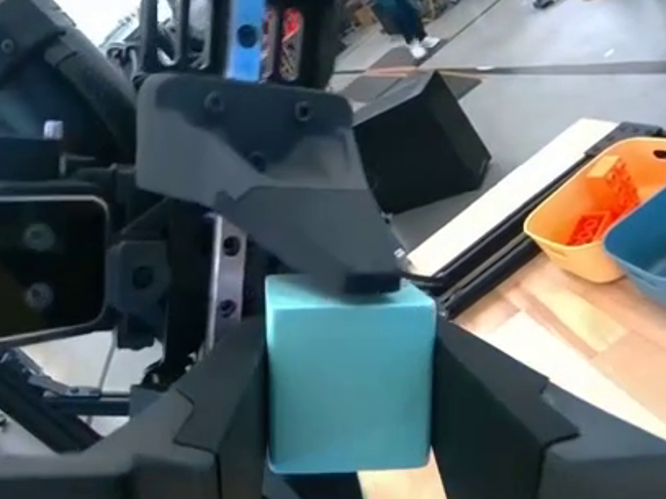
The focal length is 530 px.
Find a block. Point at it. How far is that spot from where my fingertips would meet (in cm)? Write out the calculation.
Where the fingertips would meet: at (350, 336), depth: about 10.9 cm
Block: at (351, 342), depth: about 9.1 cm
Ahead = object depth - fingertip depth = 9.1 - 10.9 = -1.8 cm
Right of the fingertips: about -0.2 cm
Down from the fingertips: about -0.2 cm
Total distance = sqrt(ahead^2 + right^2 + down^2) = sqrt((-1.8)^2 + (-0.2)^2 + (-0.2)^2) = 1.8 cm
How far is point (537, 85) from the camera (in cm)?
298.0
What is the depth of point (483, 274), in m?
0.608
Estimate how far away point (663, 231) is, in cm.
45.9
